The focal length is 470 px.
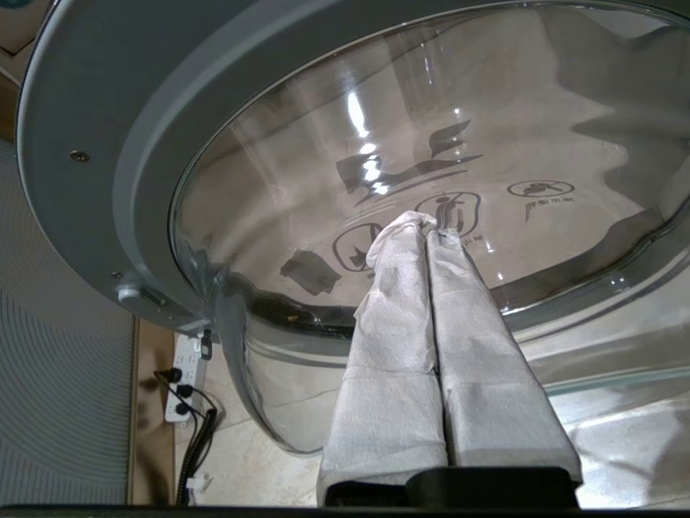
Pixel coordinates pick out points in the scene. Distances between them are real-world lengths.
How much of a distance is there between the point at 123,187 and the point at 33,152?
0.041 m

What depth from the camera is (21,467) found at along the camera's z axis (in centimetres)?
100.8

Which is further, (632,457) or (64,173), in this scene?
(632,457)

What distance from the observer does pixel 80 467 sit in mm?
1096

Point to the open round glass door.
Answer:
(466, 216)

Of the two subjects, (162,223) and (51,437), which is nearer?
(162,223)

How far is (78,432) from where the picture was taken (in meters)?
1.124

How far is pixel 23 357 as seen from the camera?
3.626ft

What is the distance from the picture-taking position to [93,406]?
1176 mm

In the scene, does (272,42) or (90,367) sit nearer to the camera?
(272,42)

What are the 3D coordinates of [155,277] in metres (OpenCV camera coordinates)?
(-0.137, 0.014, 0.348)

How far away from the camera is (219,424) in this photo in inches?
44.58

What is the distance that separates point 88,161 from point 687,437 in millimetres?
816

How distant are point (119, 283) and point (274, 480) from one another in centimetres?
77.1

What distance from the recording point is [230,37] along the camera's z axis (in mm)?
190

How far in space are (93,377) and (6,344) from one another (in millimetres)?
201

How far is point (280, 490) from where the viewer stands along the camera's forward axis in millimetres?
973

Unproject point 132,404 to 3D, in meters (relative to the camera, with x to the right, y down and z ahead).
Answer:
(-0.557, 0.383, 1.258)
